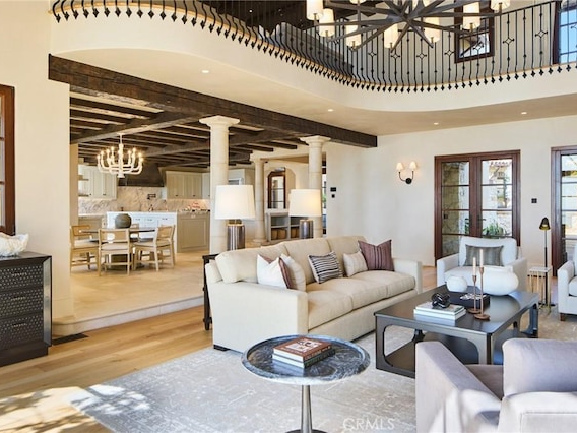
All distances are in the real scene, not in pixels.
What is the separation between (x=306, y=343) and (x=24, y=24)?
3884mm

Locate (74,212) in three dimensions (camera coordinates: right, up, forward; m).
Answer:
(-4.65, 0.08, 9.27)

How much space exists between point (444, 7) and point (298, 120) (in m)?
4.00

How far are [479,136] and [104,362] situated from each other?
739cm

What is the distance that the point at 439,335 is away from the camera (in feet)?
12.5

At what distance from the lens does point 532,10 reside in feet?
22.1

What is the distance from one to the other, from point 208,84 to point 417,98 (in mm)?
3464

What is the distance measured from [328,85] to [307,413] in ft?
15.7

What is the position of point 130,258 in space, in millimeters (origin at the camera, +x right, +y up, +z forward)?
(-2773, -740, 7497)

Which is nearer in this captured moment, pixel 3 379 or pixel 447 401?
pixel 447 401

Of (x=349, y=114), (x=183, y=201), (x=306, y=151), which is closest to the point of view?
(x=349, y=114)

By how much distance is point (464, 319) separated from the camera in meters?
3.15

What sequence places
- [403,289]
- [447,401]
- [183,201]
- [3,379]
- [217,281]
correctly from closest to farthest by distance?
1. [447,401]
2. [3,379]
3. [217,281]
4. [403,289]
5. [183,201]

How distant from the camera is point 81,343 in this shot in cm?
394

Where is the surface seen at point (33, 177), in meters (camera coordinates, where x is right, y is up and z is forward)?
(-2.41, 0.37, 4.01)

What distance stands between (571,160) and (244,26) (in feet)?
19.5

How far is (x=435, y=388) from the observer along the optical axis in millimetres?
1852

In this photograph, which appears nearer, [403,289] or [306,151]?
[403,289]

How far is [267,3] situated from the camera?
8493 millimetres

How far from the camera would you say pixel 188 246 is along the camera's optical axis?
1020cm

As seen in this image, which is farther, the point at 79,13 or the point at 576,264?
the point at 576,264

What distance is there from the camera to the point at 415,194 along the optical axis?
8902 mm

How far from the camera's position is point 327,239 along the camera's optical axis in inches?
196
